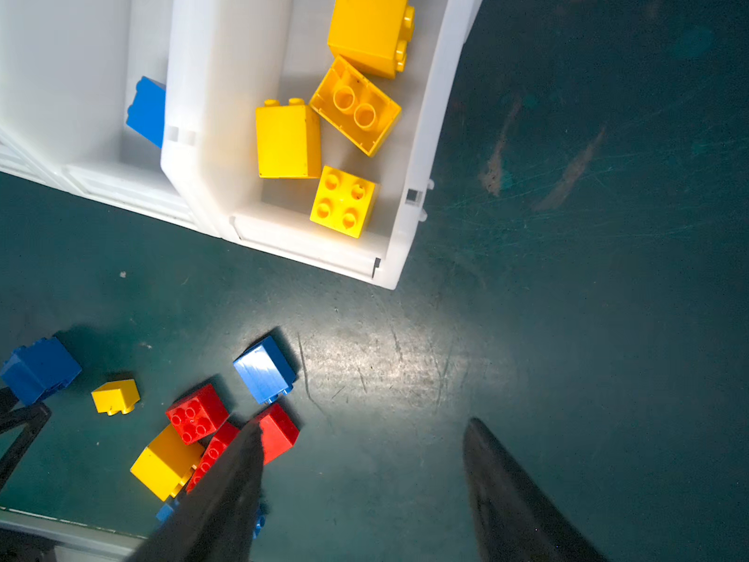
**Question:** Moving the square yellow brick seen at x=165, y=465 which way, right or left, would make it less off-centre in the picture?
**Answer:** Right

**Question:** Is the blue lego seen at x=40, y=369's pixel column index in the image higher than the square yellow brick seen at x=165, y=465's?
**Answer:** No

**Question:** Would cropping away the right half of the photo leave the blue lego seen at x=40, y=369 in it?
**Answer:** Yes

